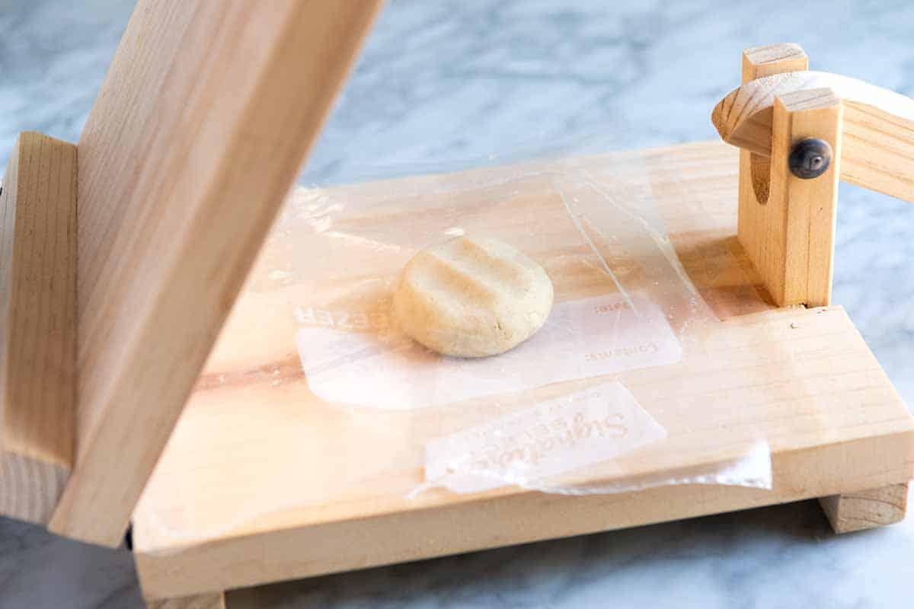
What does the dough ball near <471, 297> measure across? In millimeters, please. ~52 millimetres
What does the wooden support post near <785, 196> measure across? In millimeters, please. ~32 millimetres
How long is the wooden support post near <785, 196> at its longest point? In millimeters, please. ~86 millimetres
